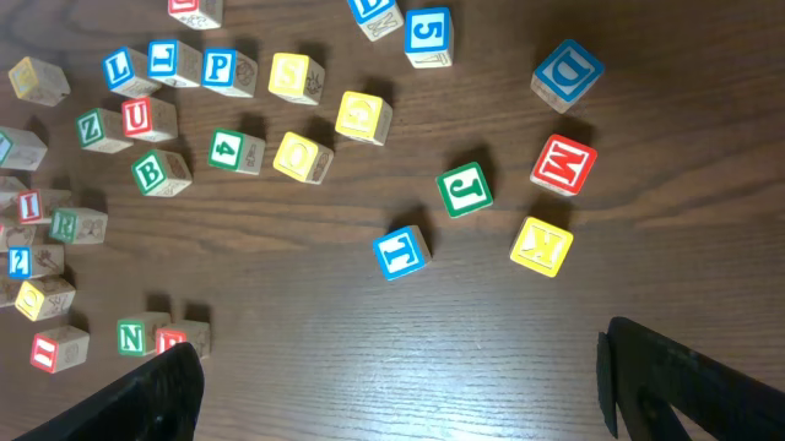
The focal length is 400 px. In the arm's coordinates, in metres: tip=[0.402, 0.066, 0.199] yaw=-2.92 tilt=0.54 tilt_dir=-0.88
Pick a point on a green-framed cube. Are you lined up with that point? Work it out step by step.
Green-framed cube: at (464, 190)
Where the gripper would land: (463, 278)
Offset right in the picture ≈ 0.004 m
Offset up in the picture ≈ 0.062 m
Picture right, in the arm's axes = (cos(yaw), sin(yaw)) = (cos(-2.92), sin(-2.92)) = (-0.976, -0.220)
Picture up, in the arm's axes = (-sin(yaw), cos(yaw)) = (0.220, -0.976)
Move = offset right × picture right + offset up × picture up = 0.004 × (-0.976, -0.220) + 0.062 × (0.220, -0.976) = (0.010, -0.061) m
New position = tip + move = (0.402, 0.066) + (0.010, -0.061) = (0.412, 0.005) m
Distance to move = √(0.010² + (-0.061)²) = 0.062 m
Lined up (within 0.02 m)? 0.062 ≥ 0.02, so no
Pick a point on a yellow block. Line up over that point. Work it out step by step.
Yellow block: at (543, 240)
Where the gripper would land: (463, 278)
Offset right in the picture ≈ 0.052 m
Offset up in the picture ≈ 0.028 m
Picture right, in the arm's axes = (cos(yaw), sin(yaw)) = (cos(-2.92), sin(-2.92)) = (-0.976, -0.220)
Picture up, in the arm's axes = (-sin(yaw), cos(yaw)) = (0.220, -0.976)
Move = offset right × picture right + offset up × picture up = 0.052 × (-0.976, -0.220) + 0.028 × (0.220, -0.976) = (-0.045, -0.039) m
New position = tip + move = (0.402, 0.066) + (-0.045, -0.039) = (0.357, 0.027) m
Distance to move = √((-0.045)² + (-0.039)²) = 0.060 m
Lined up to begin with (within 0.02 m)? 0.060 ≥ 0.02, so no
